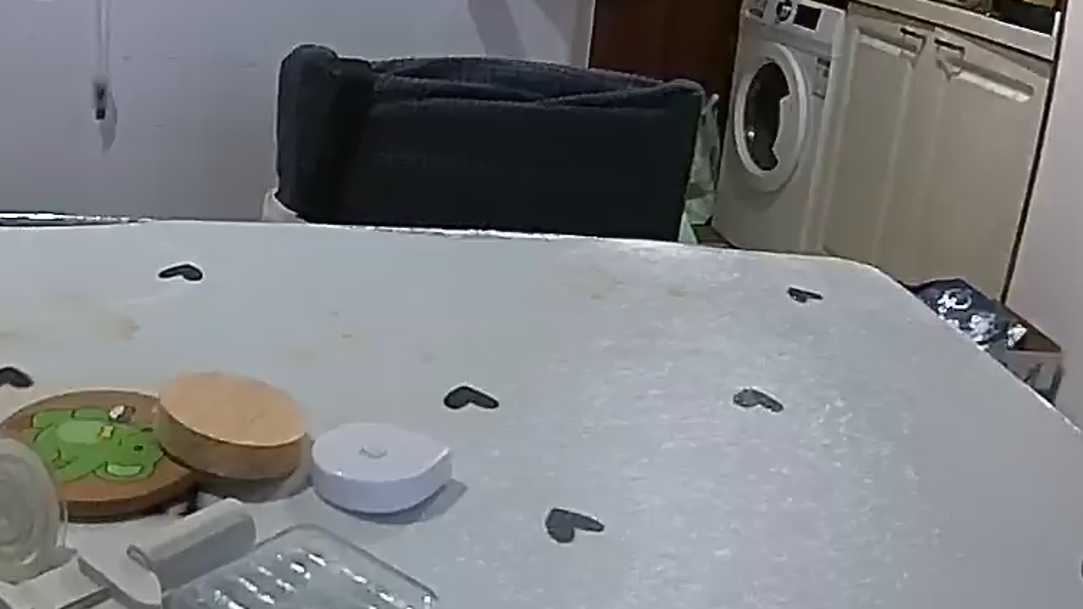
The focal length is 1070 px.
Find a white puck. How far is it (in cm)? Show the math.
Position in the image: (380, 469)
Opposite edges: (310, 469), (452, 469)
Span in pixels = 452 - 310 = 142 px
Actual span ≈ 5.9 cm
Depth = focal length · actual span / span in pixels = 1070 · 5.9 / 142 = 44.5 cm
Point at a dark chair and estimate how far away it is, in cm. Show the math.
Position in the image: (485, 146)
Opposite edges: (274, 131), (693, 160)
Span in pixels = √((693 - 274)² + (160 - 131)²) = 420 px
Actual span ≈ 37.3 cm
Depth = focal length · actual span / span in pixels = 1070 · 37.3 / 420 = 95.0 cm
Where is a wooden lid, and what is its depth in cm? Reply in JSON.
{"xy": [237, 426], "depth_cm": 44.6}
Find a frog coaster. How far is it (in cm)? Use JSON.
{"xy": [91, 447], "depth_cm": 44.8}
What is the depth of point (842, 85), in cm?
252.2
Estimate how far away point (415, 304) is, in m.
0.638
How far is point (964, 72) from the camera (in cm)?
200.2
